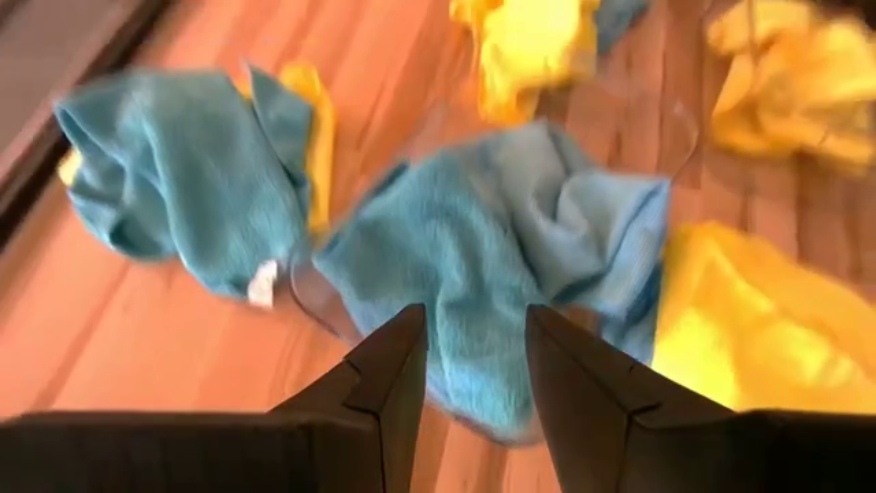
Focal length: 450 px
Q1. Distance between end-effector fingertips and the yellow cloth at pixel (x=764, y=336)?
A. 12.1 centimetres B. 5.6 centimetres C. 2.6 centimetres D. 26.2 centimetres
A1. D

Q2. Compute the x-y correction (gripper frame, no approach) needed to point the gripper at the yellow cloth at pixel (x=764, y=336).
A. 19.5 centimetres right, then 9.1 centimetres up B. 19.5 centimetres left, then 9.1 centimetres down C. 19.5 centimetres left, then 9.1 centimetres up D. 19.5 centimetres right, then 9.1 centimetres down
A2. D

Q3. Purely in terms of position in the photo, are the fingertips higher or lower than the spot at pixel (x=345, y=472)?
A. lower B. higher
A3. B

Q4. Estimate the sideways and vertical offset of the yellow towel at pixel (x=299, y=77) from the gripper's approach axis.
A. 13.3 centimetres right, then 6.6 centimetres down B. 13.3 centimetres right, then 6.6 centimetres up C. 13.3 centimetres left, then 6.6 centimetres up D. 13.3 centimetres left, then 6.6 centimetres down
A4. C

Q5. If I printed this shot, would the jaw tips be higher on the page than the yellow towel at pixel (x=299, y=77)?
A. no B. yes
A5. A

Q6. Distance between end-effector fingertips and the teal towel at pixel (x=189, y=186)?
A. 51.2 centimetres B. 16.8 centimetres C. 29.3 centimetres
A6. C

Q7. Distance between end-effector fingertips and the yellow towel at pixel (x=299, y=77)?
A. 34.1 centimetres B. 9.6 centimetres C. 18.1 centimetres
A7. A

